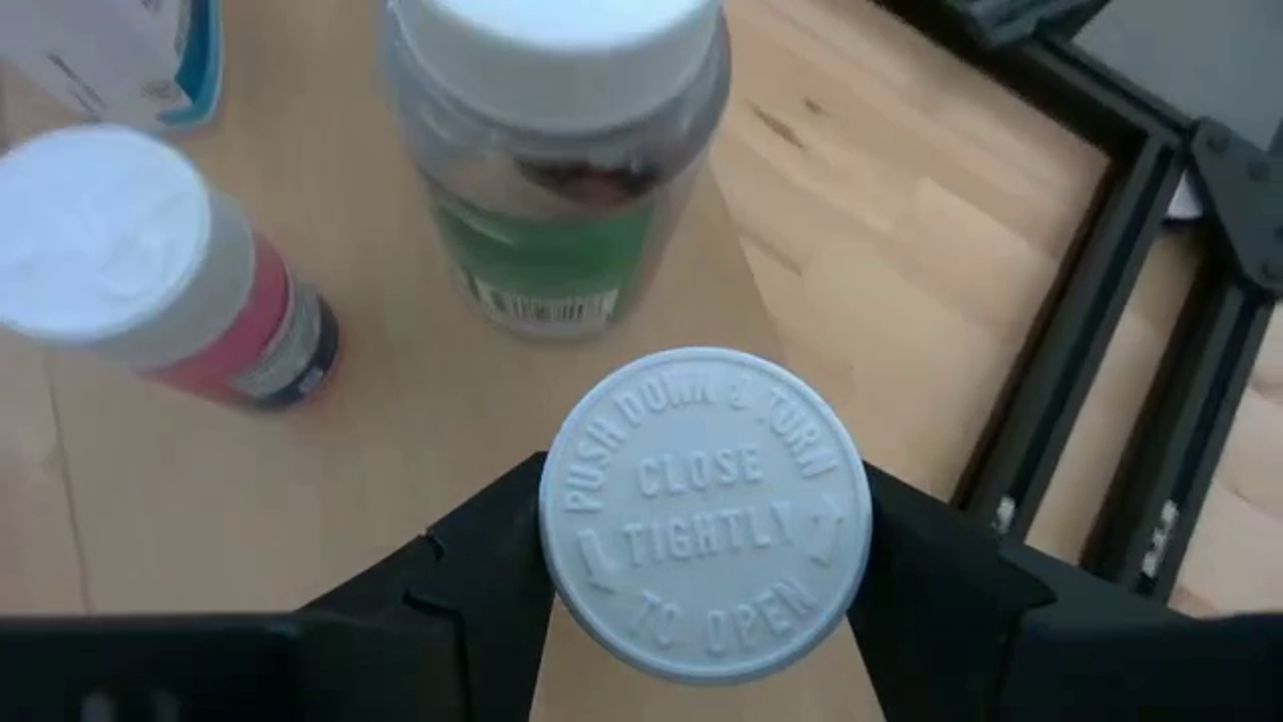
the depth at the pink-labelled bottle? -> 109 millimeters
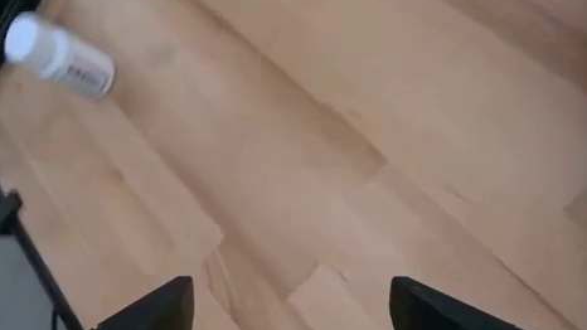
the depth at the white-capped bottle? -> 372 millimeters
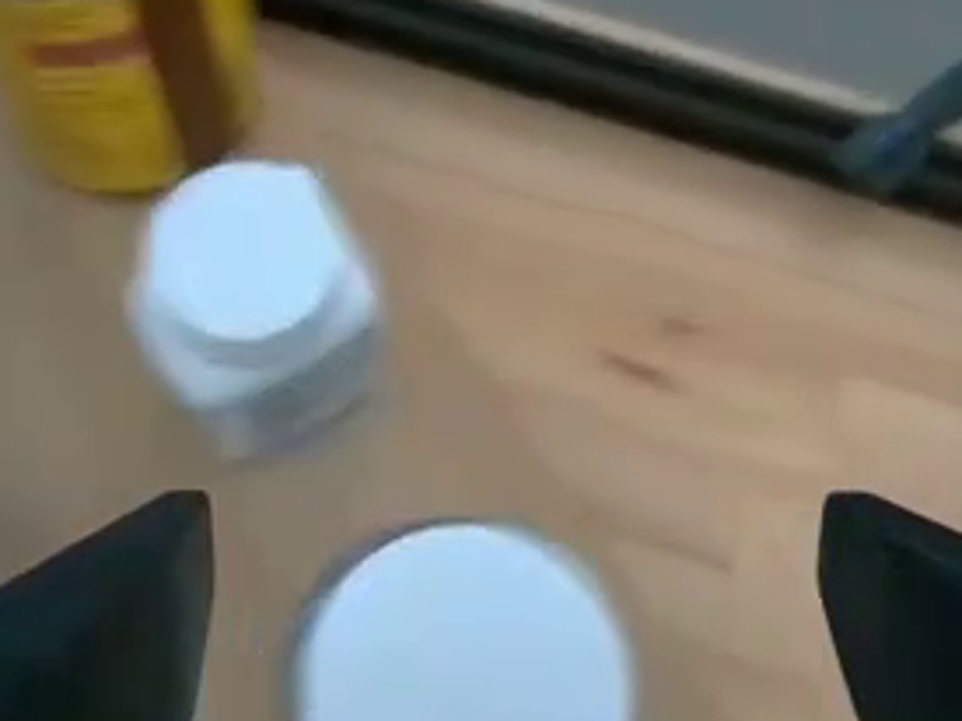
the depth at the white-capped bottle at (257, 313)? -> 221 millimeters
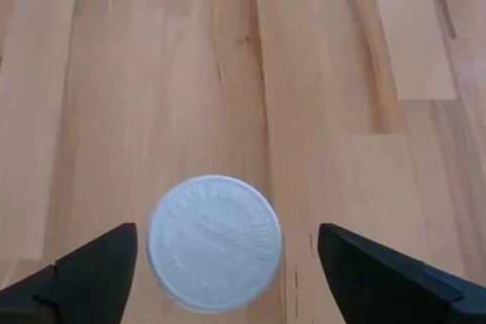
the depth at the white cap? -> 102 millimeters
